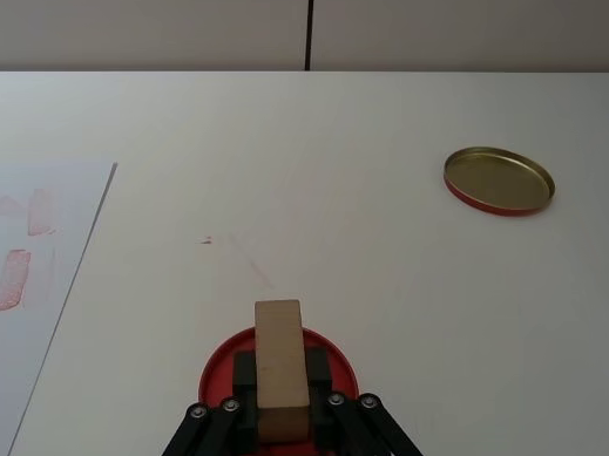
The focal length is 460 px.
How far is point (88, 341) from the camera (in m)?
0.22
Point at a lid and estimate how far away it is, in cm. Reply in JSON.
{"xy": [498, 178], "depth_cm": 28.6}
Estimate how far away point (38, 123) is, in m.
0.32
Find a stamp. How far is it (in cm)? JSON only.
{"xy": [279, 363], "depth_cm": 16.1}
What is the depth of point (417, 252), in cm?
25.2
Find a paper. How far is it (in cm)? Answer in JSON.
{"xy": [0, 408], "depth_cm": 19.4}
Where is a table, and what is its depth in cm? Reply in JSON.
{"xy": [364, 256], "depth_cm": 25.1}
